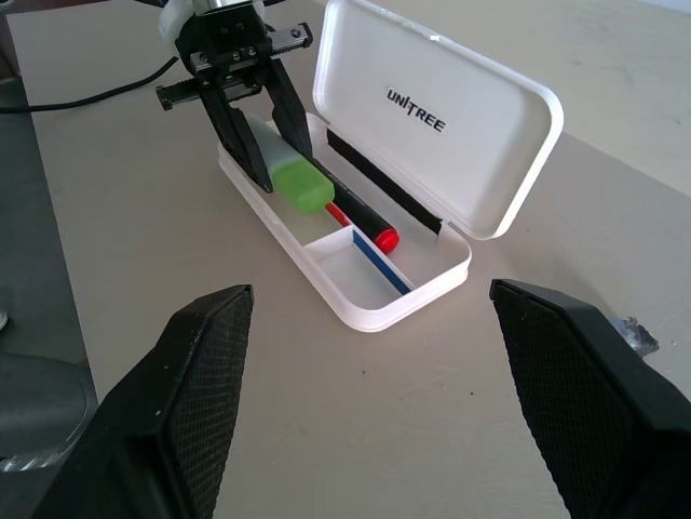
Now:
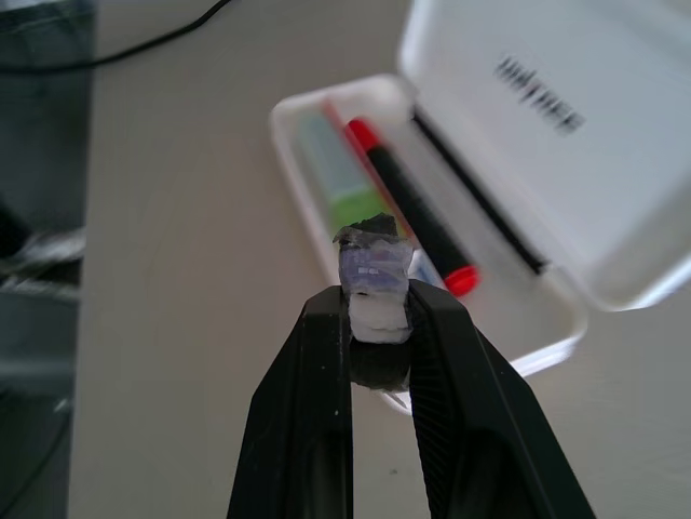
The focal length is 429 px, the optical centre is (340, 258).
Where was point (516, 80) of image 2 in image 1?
[399, 103]
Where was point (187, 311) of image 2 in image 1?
[176, 297]
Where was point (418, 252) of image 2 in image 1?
[351, 227]
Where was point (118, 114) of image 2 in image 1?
[72, 159]
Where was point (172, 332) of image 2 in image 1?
[167, 313]
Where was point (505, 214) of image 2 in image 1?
[407, 195]
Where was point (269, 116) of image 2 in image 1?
[212, 150]
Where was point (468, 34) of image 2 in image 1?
[361, 76]
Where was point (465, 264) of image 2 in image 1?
[386, 228]
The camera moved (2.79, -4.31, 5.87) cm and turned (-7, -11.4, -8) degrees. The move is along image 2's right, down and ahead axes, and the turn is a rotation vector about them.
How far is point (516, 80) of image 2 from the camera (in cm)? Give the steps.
Match in image 1: (399, 103)
Lens distortion: small
Without the rotation = (399, 103) rotated by (7, 11.4, 8) degrees = (523, 47)
Shift in y = 47 - 80 = -33 px
Pixels from centre = 47 - 258 = -211 px
Depth = (focal length * move down - pixels from centre * move ahead) / shift = (429 * (-4.31) - (-211) * 5.87) / (-33) = (-1848.99 - (-1238.57)) / (-33) = -610.42 / (-33) = 18.5 cm
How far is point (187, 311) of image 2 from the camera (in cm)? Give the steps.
Match in image 1: (176, 297)
Lens distortion: small
Without the rotation = (176, 297) rotated by (7, 11.4, 8) degrees = (268, 228)
Shift in y = 228 - 311 = -83 px
Pixels from centre = 228 - 258 = -30 px
Depth = (focal length * move down - pixels from centre * move ahead) / shift = (429 * (-4.31) - (-30) * 5.87) / (-83) = (-1848.99 - (-176.1)) / (-83) = -1672.89 / (-83) = 20.2 cm
